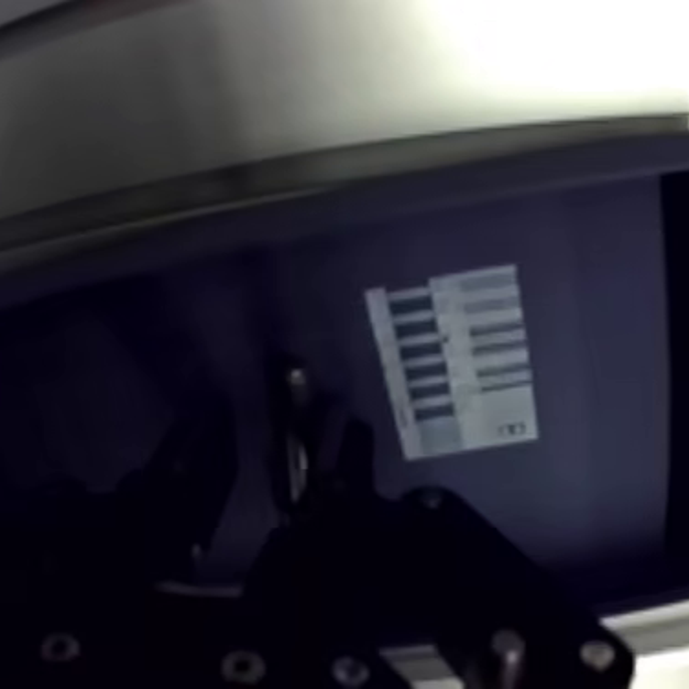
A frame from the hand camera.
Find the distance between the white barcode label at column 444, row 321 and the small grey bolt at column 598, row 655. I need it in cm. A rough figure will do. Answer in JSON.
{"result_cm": 9}
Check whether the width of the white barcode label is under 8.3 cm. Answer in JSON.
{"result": true}
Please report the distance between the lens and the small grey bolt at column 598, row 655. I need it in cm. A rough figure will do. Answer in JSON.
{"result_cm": 9}
